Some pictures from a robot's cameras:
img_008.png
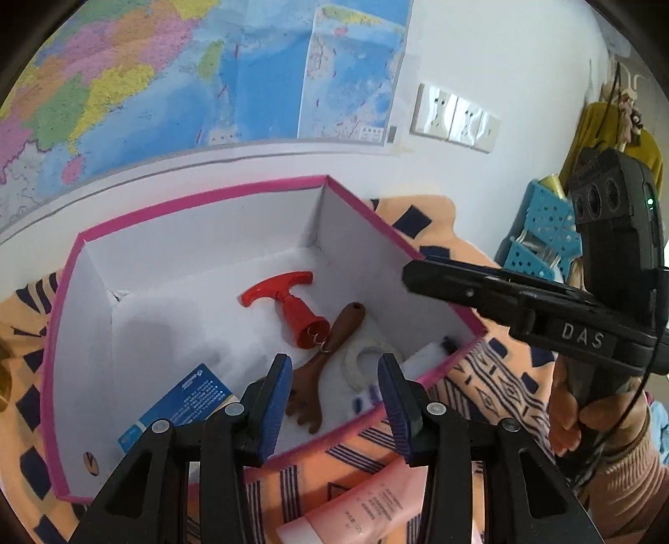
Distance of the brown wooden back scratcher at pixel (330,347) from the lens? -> 0.237 metres
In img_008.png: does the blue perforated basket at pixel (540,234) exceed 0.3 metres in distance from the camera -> Yes
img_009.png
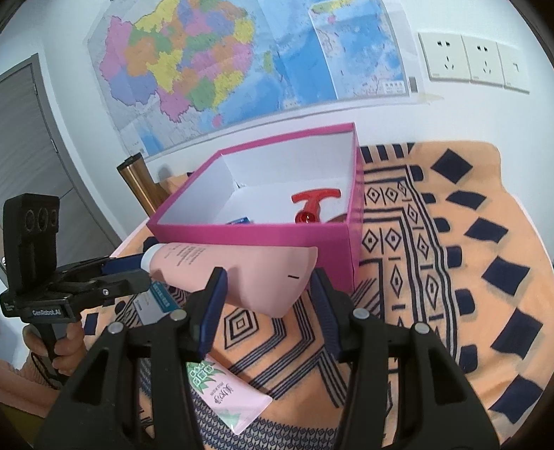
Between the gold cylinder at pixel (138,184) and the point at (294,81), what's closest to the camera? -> The point at (294,81)
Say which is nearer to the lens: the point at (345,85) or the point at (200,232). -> The point at (200,232)
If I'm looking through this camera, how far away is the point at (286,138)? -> 0.372 metres
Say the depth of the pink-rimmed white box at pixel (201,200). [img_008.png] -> 0.220 metres
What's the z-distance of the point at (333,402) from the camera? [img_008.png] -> 0.210 metres
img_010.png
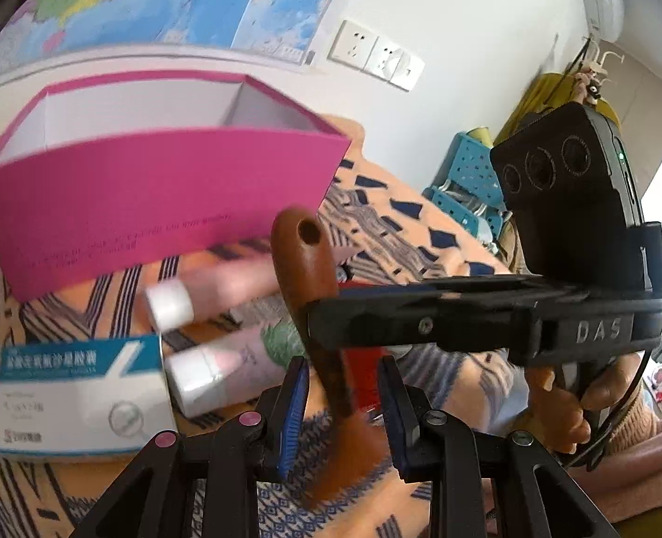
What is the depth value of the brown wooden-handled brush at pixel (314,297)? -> 0.092 metres
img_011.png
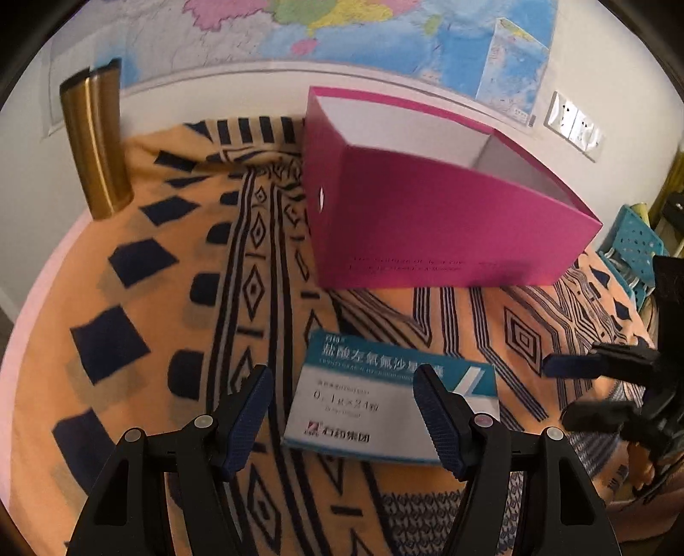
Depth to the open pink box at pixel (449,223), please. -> 0.152 metres
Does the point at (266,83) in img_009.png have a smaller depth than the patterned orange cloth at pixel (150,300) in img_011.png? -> No
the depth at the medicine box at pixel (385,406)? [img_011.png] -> 0.121 metres
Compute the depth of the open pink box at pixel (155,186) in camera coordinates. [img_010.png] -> 0.153 metres
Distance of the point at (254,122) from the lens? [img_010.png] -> 0.338 metres
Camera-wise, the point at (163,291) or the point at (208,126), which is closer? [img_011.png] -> The point at (163,291)
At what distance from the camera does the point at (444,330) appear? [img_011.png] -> 0.179 metres
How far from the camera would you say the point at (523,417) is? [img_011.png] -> 0.141 metres
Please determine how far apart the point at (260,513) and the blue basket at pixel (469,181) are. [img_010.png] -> 0.962 metres
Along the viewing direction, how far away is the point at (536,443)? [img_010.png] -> 0.052 metres
